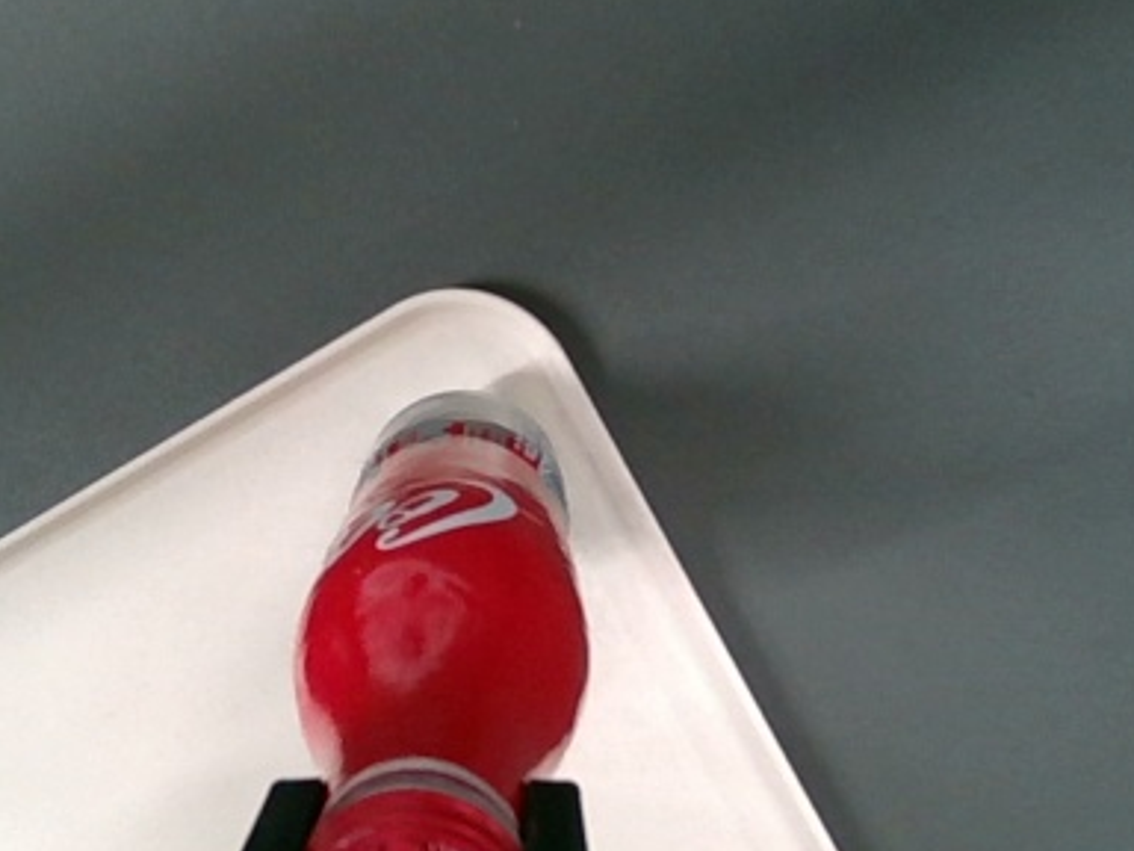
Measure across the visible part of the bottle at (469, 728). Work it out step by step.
True size: about 4.1 cm
Opposite edges: (305, 728), (571, 728)
Apparent size = 571 - 305 = 266 px
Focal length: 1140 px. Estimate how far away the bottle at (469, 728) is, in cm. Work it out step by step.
Depth = focal length * true size / apparent size = 1140 * 4.1 / 266 = 17.6 cm
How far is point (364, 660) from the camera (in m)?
0.171
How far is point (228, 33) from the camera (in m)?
0.311
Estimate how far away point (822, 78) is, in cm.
29.1
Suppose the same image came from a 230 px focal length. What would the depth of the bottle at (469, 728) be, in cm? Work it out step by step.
Depth = focal length * true size / apparent size = 230 * 4.1 / 266 = 3.5 cm
